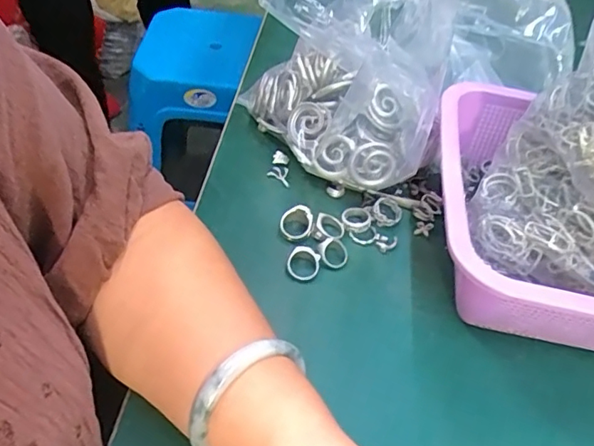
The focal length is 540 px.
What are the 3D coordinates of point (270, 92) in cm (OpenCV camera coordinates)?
(-2.3, -11.1, 45.6)

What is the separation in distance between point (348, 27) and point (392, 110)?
0.076 meters

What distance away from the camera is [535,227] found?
1.118ft

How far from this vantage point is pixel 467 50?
529 millimetres

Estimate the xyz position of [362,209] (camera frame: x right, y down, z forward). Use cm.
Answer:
(5.3, -1.1, 43.1)

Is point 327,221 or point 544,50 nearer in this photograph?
point 327,221

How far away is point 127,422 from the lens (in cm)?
29.8

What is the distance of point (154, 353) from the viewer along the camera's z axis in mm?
280

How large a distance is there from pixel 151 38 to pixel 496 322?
3.089 ft

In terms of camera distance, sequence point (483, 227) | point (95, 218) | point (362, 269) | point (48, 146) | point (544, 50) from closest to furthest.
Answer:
point (48, 146)
point (95, 218)
point (483, 227)
point (362, 269)
point (544, 50)

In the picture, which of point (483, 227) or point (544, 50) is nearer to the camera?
point (483, 227)

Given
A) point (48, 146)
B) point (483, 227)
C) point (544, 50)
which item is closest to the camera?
point (48, 146)

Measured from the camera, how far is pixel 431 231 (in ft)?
1.422

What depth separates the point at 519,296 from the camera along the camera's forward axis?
0.297m

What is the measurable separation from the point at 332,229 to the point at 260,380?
0.607ft

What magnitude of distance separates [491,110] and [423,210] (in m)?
0.103

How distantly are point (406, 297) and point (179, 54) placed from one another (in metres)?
0.814

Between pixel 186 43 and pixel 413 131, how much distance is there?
0.750m

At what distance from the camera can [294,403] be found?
0.239 m

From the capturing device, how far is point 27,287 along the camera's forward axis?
0.754 feet

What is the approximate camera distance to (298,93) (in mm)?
442

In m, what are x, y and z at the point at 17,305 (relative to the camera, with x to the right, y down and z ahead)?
(-0.115, 0.034, 0.220)

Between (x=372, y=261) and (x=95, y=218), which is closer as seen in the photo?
(x=95, y=218)
